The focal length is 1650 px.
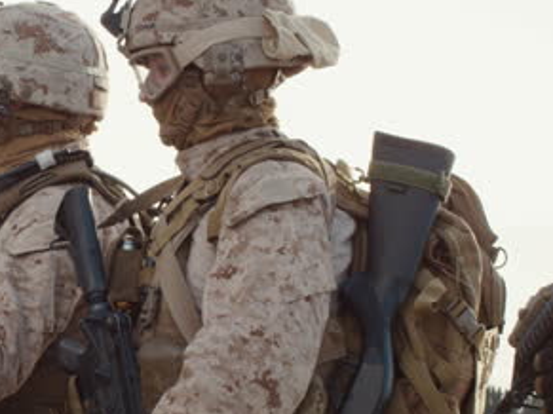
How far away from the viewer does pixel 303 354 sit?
341 cm

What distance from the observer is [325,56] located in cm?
394

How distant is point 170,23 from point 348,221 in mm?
642

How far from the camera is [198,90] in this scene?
391 cm

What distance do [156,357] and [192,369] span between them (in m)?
0.31

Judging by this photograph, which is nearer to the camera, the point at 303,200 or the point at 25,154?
the point at 303,200

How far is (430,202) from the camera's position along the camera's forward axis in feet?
12.1

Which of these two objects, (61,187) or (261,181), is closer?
(261,181)

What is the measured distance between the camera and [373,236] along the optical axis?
12.0 ft

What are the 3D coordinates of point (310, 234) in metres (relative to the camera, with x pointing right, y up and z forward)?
(0.07, -0.06, 3.51)

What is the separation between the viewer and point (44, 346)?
162 inches

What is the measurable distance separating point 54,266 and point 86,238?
0.24 meters

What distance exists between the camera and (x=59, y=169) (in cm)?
441

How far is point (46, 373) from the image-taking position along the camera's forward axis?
421cm

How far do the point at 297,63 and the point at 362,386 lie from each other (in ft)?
2.69

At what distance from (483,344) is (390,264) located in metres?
0.27

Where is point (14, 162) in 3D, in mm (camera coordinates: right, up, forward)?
(-715, 124, 4475)

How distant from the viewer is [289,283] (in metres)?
3.42

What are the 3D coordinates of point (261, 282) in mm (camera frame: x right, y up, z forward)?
(-31, -154, 3405)

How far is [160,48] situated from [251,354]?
36.0 inches

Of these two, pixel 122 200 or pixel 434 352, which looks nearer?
pixel 434 352
